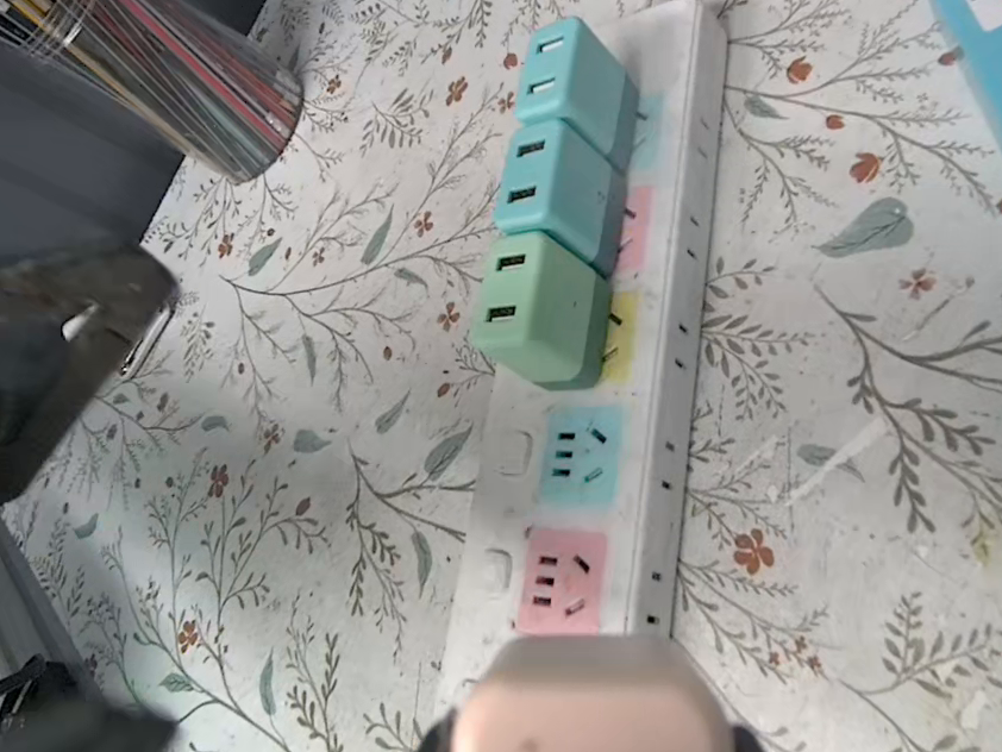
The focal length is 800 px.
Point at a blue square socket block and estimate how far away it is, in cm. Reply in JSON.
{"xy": [577, 85], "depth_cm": 29.6}
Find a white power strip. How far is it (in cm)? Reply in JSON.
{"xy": [577, 501], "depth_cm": 28.4}
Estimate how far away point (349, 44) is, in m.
0.549
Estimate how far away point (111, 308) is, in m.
0.168
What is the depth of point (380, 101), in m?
0.502
